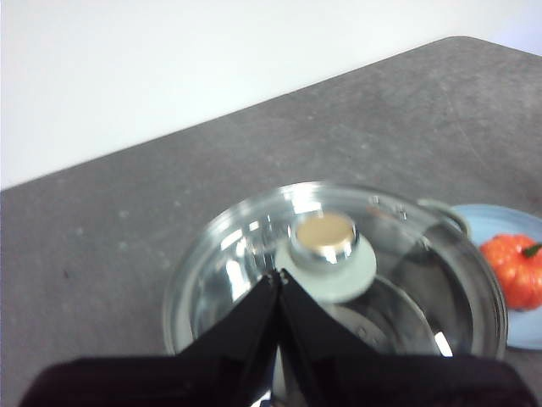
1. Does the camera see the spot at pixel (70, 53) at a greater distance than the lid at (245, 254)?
Yes.
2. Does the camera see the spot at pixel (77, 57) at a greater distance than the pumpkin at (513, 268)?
Yes.
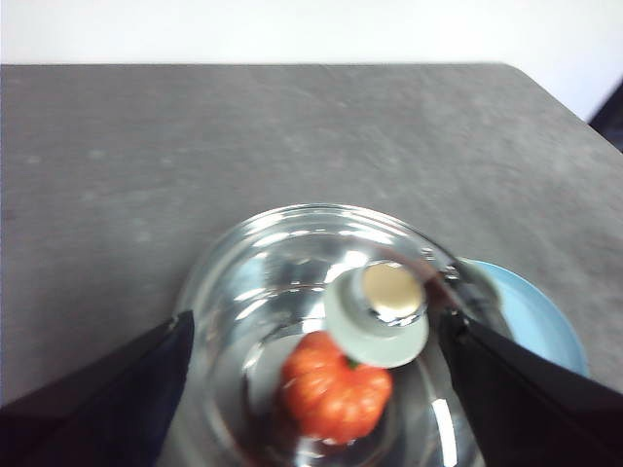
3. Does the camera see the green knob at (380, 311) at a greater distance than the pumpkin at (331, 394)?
No.
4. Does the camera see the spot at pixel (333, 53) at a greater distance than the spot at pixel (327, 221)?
Yes.
